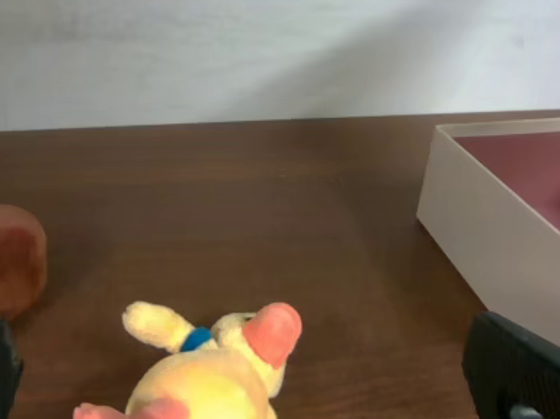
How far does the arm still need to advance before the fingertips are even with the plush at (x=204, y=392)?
0.070 m in the pointing direction.

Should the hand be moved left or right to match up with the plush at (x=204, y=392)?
It's left for the plush at (x=204, y=392).

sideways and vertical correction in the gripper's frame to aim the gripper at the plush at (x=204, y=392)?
Move 0.017 m left and 0.103 m down.

